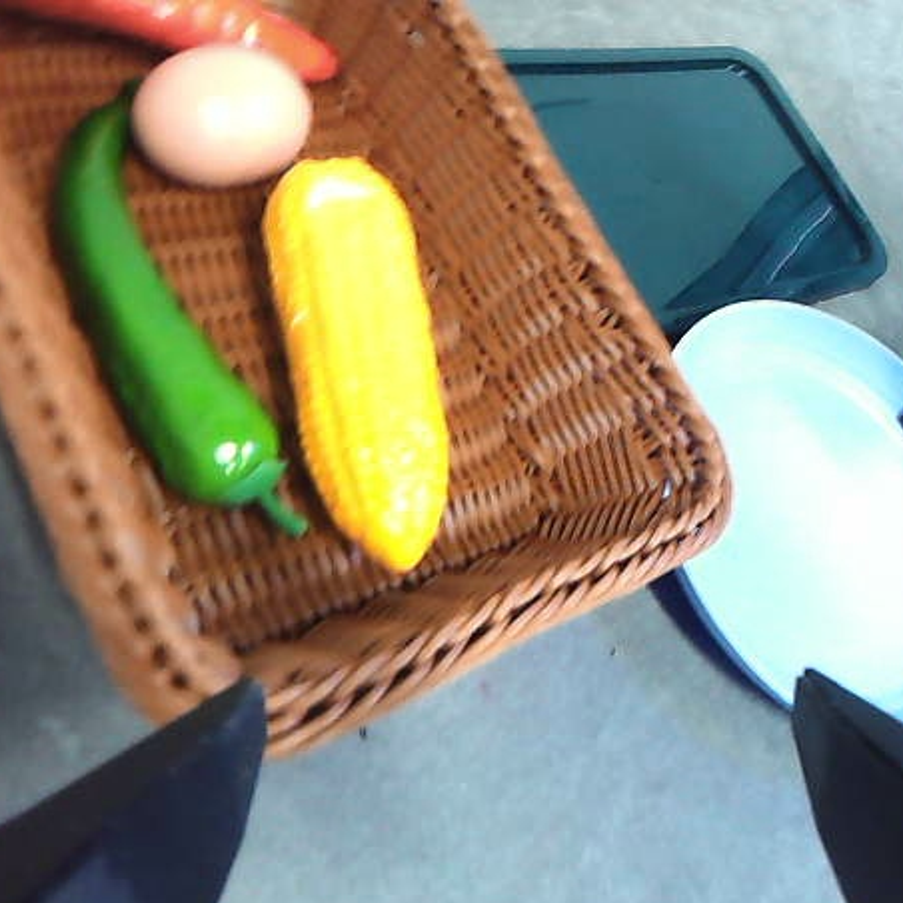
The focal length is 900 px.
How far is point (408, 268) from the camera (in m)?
0.290
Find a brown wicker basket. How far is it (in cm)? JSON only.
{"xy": [590, 484], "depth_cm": 32.3}
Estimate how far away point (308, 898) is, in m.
0.252
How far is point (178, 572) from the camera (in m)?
0.264
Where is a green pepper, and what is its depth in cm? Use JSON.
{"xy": [208, 434], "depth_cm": 25.1}
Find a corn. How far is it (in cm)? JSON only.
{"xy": [338, 220], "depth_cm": 28.3}
